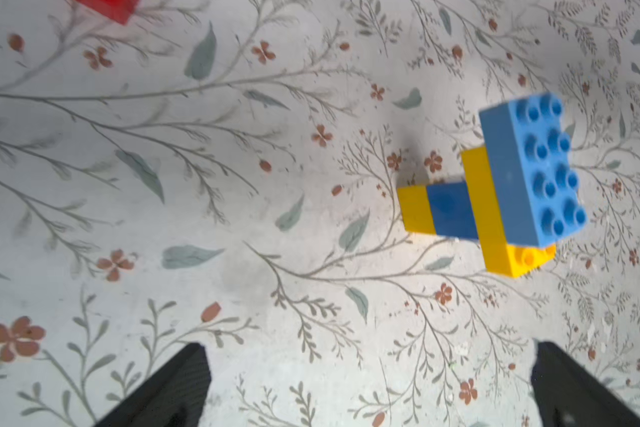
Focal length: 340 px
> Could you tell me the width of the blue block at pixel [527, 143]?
approximately 0.035m
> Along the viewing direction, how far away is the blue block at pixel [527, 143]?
approximately 0.151m
